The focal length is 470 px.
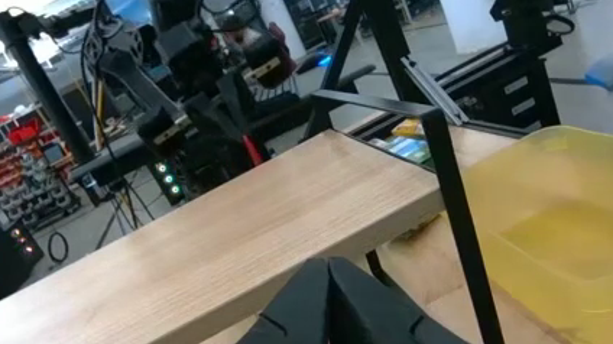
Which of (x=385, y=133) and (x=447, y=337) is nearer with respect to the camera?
(x=447, y=337)

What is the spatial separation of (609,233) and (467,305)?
122 mm

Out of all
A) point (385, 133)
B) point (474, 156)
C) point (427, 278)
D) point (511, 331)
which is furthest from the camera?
point (385, 133)

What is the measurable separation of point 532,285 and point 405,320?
0.914 feet

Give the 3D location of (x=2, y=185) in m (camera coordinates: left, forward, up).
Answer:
(2.613, 3.871, -0.117)

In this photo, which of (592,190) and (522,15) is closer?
(592,190)

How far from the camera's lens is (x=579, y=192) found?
0.401 meters

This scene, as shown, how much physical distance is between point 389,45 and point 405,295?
1.528 ft

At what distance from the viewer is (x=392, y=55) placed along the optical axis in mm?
745

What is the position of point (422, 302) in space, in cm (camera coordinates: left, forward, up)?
(-9.2, 37.3, -10.4)

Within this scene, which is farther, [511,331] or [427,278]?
[427,278]

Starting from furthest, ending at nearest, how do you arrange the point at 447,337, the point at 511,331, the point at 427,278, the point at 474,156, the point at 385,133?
the point at 385,133, the point at 474,156, the point at 427,278, the point at 511,331, the point at 447,337

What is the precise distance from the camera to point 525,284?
319mm

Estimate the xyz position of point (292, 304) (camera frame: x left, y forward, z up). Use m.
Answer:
(0.002, 0.078, -0.022)

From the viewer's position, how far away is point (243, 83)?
52.7 cm

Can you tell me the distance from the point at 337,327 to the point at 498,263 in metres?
0.296

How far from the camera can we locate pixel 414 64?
2.463 ft

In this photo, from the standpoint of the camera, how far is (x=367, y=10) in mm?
724

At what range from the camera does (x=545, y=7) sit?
793 mm

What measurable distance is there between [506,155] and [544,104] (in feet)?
1.621

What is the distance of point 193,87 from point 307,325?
0.475 meters

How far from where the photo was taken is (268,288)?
0.677ft

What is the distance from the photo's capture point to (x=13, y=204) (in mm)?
3909
